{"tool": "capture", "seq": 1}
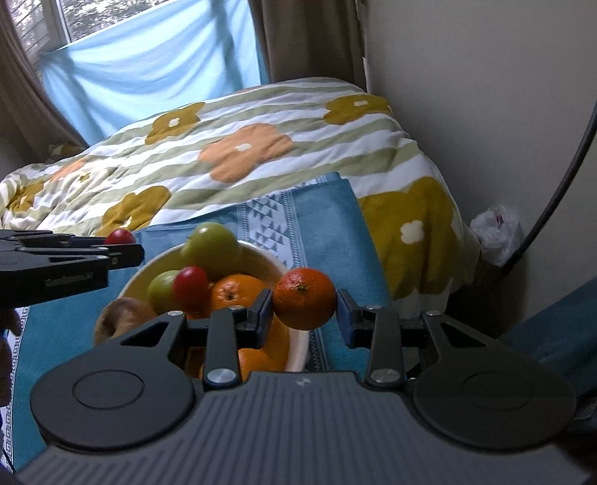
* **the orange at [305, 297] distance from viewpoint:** 12.3 centimetres
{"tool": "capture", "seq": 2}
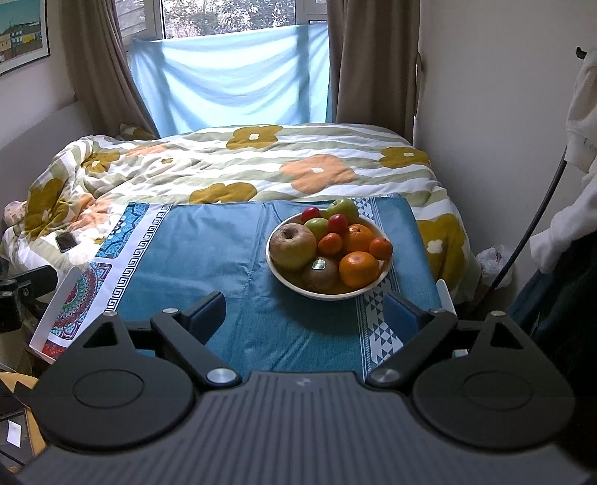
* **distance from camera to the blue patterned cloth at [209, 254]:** 47.7 centimetres
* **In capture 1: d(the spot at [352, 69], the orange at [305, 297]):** 139.0 centimetres
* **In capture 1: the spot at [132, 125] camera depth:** 108.1 centimetres
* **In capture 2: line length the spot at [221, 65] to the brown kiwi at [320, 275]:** 160.3 centimetres
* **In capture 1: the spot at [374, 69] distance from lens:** 110.0 centimetres
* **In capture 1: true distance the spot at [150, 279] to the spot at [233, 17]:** 141.7 centimetres
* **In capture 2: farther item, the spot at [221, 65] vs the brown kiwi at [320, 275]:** The spot at [221, 65]
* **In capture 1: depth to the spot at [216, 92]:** 135.7 centimetres
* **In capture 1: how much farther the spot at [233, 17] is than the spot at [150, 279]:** 82.6 centimetres
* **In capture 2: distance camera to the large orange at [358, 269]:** 37.7 centimetres
